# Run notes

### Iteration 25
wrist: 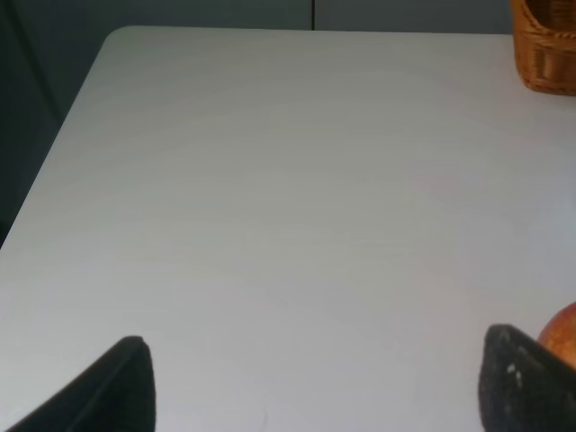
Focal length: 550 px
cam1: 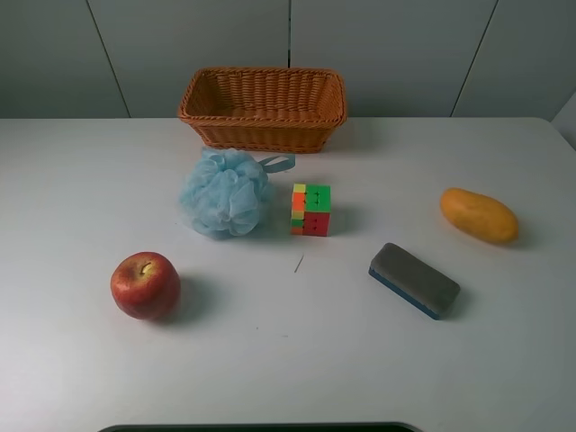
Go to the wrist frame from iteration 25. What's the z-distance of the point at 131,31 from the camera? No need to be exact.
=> 598 mm

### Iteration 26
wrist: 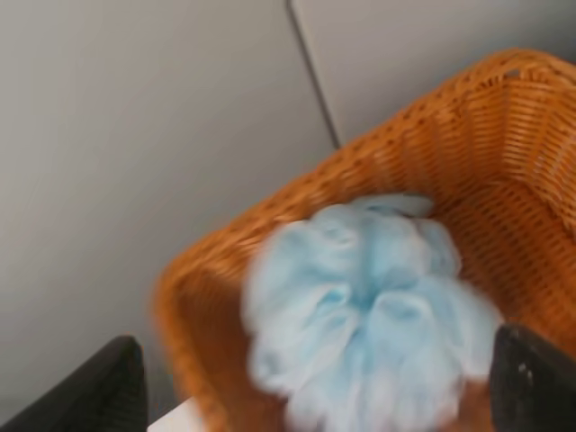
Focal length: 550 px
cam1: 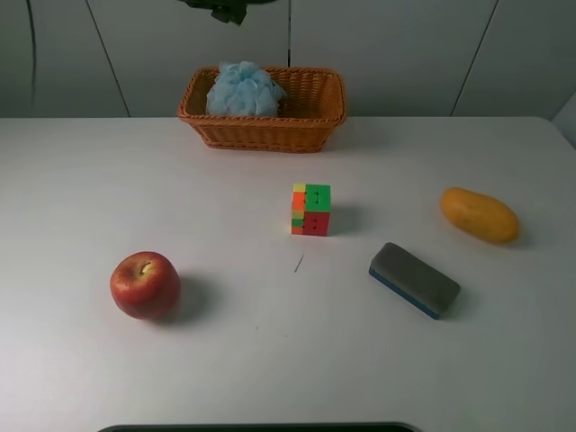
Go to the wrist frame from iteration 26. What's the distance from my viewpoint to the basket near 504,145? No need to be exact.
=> 395 mm
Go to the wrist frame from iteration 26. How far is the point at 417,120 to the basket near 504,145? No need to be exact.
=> 89 mm
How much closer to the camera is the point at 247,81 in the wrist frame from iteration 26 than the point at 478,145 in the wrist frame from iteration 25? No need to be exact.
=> 109 mm
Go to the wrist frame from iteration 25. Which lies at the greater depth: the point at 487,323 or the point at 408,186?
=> the point at 408,186
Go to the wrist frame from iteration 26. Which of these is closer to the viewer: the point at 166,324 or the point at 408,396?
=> the point at 408,396
